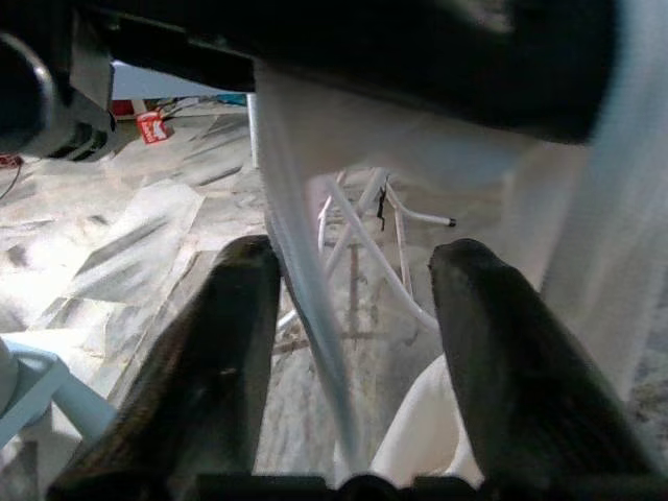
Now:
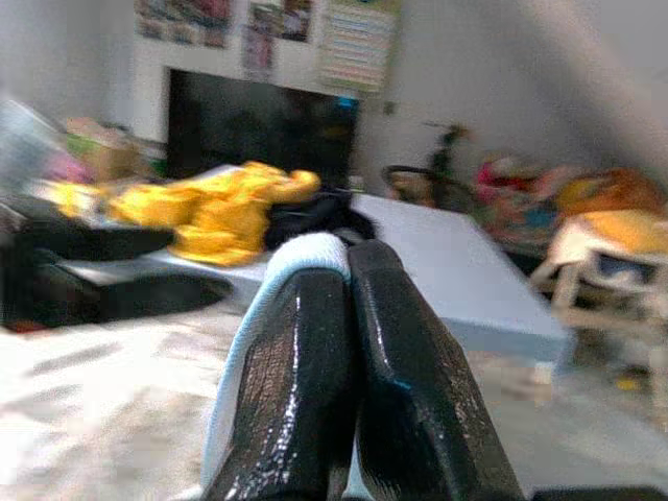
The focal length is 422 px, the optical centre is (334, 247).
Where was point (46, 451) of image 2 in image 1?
[130, 323]
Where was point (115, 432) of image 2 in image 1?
[186, 297]
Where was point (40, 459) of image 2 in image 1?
[128, 331]
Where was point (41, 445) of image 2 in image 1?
[124, 319]
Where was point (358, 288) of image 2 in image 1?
on the gripper
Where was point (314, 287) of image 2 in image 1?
on the gripper
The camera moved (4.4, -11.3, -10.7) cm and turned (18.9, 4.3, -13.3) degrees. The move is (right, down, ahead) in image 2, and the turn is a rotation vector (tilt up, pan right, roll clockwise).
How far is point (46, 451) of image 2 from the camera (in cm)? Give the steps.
In image 1: (130, 323)
Lens distortion: small
With the camera's turn undone = (130, 323) rotated by (-18.9, -4.3, 13.3) degrees = (33, 424)
Parallax in y = 424 - 451 = -27 px
Pixels from centre = 424 - 247 = 177 px
Depth = (focal length * move down - pixels from centre * move ahead) / parallax = (422 * (-11.3) - 177 * (-10.7)) / (-27) = (-4768.6 - (-1893.9)) / (-27) = -2874.7 / (-27) = 106.5 cm
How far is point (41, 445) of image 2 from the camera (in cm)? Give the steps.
In image 1: (124, 319)
Lens distortion: small
With the camera's turn undone = (124, 319) rotated by (-18.9, -4.3, 13.3) degrees = (28, 417)
Parallax in y = 417 - 445 = -28 px
Pixels from centre = 417 - 247 = 170 px
Depth = (focal length * move down - pixels from centre * move ahead) / parallax = (422 * (-11.3) - 170 * (-10.7)) / (-28) = (-4768.6 - (-1819)) / (-28) = -2949.6 / (-28) = 105.3 cm
